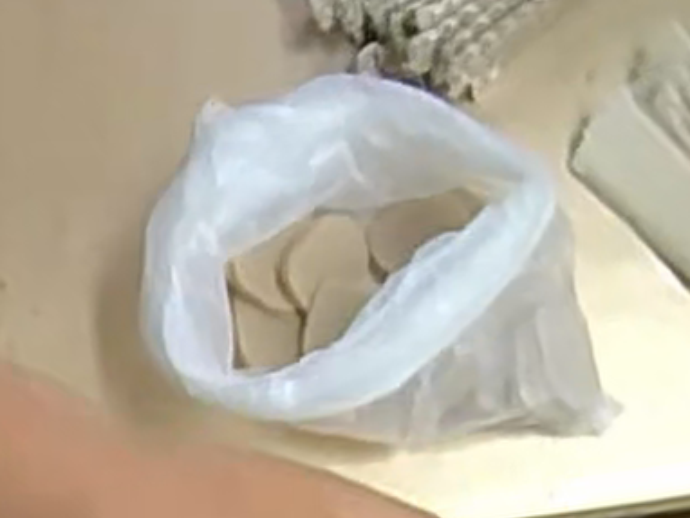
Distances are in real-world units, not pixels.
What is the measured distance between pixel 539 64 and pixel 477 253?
0.132 m

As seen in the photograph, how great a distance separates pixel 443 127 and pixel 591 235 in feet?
0.269

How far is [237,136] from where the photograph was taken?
0.415 meters

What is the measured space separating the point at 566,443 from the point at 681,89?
0.129 m

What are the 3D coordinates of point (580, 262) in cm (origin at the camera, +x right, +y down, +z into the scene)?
(7.8, 0.1, 46.0)

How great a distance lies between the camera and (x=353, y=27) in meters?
0.481

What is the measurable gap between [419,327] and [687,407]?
110 millimetres

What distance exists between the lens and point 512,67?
0.497 metres

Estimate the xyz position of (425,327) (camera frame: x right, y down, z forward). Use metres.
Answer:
(0.023, 0.019, 0.391)

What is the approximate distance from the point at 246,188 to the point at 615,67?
152 mm

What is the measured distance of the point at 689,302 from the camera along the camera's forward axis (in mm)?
461

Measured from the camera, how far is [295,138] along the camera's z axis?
1.403 feet

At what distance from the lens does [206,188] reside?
1.341ft

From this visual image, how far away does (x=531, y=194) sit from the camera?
1.302 feet

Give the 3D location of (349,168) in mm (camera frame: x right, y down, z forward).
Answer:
(1, -29, 439)

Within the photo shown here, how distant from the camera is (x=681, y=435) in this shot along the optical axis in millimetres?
447

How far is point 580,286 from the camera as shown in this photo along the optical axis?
45.6 centimetres
